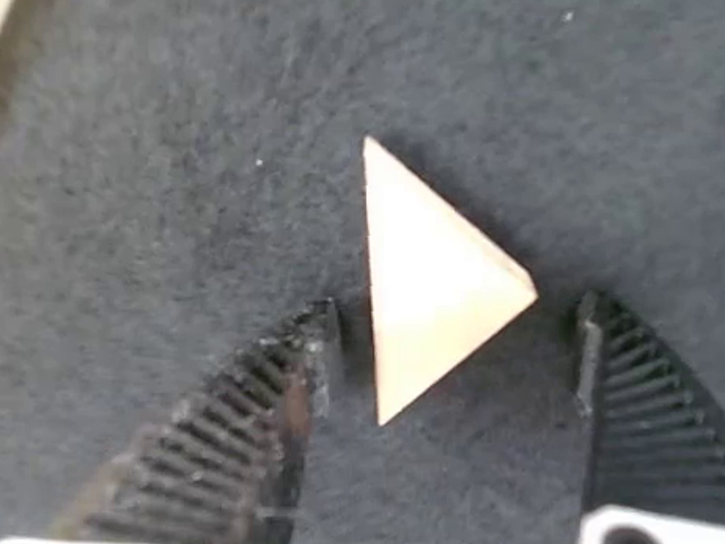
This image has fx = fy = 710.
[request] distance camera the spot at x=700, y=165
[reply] ~102 millimetres
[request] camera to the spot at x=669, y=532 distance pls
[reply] ~76 millimetres
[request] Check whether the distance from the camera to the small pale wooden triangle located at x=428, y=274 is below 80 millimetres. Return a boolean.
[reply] false
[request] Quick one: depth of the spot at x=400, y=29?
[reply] ~94 millimetres
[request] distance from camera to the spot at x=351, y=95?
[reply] ~99 millimetres
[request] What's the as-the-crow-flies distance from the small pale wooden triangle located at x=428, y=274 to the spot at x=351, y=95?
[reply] ~29 millimetres
